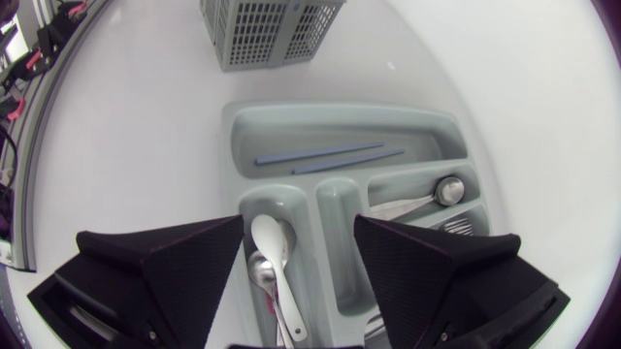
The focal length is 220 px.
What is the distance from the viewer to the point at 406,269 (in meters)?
0.061

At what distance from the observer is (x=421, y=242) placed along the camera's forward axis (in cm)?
5.5

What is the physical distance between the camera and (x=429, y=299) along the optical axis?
0.047m

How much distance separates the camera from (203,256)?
2.69 inches

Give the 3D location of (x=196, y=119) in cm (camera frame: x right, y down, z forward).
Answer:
(-11.7, -4.9, 22.3)

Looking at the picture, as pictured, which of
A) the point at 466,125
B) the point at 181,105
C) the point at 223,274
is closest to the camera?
the point at 223,274

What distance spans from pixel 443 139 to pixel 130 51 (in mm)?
527

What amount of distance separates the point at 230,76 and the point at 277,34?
8.1 centimetres

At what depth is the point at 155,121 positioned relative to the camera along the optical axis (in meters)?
0.205

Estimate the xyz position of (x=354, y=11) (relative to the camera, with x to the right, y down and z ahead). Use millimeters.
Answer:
(142, -409, 477)

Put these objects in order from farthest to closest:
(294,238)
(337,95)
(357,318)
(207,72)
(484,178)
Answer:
1. (484,178)
2. (337,95)
3. (207,72)
4. (294,238)
5. (357,318)

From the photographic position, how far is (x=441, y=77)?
1.610 feet

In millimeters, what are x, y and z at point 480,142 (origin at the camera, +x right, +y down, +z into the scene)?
(472, -56, 439)

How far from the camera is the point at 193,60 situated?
253mm

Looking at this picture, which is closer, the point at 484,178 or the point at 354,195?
the point at 354,195

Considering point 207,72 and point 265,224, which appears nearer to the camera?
point 265,224

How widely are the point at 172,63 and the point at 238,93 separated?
111 millimetres

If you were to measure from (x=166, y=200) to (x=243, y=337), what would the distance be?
0.492 feet

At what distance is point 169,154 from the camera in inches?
7.79

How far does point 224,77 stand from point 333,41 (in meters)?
0.228

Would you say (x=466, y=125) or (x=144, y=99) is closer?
(x=144, y=99)

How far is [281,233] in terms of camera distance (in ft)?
0.640

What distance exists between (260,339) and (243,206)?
11.6 centimetres
